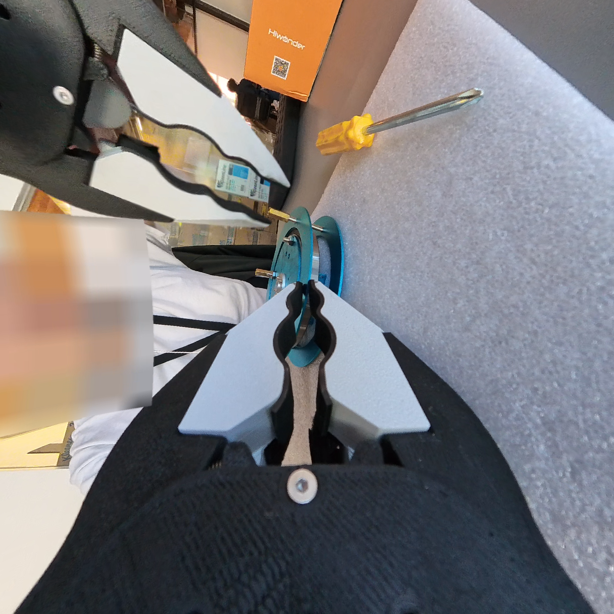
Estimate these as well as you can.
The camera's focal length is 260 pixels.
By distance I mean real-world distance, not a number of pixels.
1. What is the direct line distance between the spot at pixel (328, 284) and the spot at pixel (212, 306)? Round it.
0.37 meters
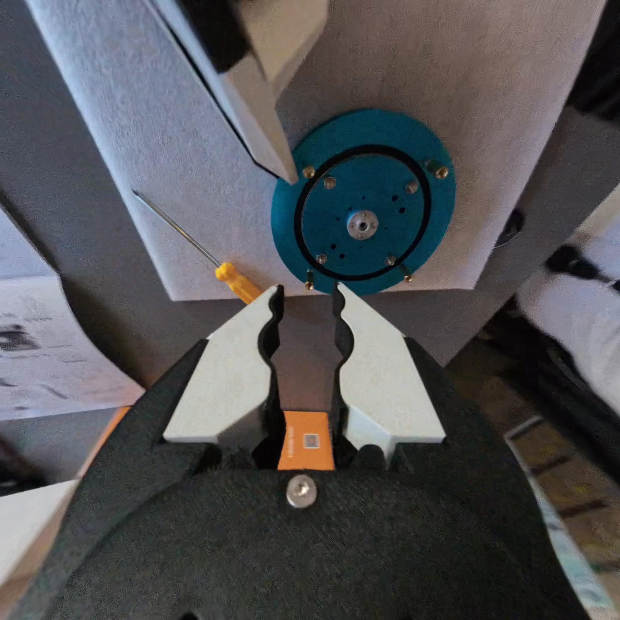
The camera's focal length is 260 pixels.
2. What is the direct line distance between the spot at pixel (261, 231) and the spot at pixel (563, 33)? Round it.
0.20 meters
